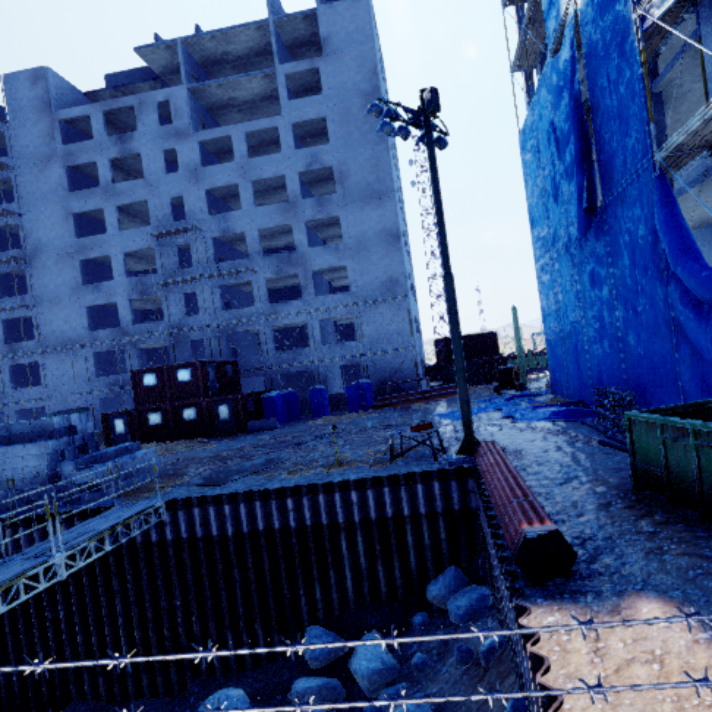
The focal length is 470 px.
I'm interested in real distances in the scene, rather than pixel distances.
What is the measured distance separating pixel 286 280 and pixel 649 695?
139 feet

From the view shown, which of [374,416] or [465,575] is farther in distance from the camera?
[374,416]

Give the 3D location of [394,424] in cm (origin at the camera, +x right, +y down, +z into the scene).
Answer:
(223, 380, 2570)

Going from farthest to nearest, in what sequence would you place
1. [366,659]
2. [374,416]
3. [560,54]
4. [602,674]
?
[374,416] > [560,54] > [366,659] > [602,674]

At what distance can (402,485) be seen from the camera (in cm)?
1374

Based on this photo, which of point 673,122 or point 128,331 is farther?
point 128,331

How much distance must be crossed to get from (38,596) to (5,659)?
2.49m

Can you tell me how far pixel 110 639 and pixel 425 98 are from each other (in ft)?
64.2

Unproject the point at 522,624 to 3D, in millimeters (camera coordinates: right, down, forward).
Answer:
(1989, 3204, 5331)

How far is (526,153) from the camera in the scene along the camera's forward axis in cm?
2699

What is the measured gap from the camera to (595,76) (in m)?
15.9

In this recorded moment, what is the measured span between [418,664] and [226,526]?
23.3 feet

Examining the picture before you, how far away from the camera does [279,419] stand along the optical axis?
34297 mm

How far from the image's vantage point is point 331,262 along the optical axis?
38.6 meters

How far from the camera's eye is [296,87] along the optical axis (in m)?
42.1

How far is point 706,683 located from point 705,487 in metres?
8.17

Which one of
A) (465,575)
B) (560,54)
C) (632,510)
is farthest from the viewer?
(560,54)

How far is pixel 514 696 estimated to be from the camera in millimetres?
919

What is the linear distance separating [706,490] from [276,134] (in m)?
42.4

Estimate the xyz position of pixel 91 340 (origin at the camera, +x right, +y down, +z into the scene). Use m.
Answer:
(-22.49, -1.22, 42.32)

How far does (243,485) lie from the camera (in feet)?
51.0

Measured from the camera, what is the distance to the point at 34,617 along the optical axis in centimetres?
1586

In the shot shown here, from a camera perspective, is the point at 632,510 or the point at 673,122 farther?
the point at 673,122
